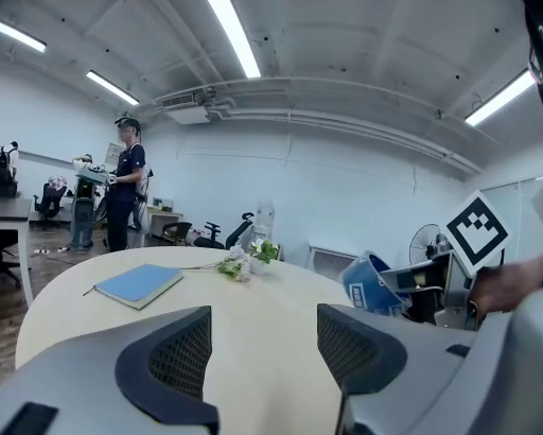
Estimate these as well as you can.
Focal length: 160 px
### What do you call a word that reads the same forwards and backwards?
A palindrome

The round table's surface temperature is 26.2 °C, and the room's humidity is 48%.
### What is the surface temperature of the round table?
26.2 °C

### Let me check the distance from the spot at pixel (249, 93) to the spot located at (369, 283). [cm] Leave out the unit.
364

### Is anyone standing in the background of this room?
Yes, a person in a cap is standing on the left side of the room.

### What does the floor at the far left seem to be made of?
It seems to be made of wood or wood-look planks.

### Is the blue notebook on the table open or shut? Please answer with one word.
Shut

### Looking at this photo, what's the depth of the spot located at (369, 283) in cm? Leave out the unit.
16

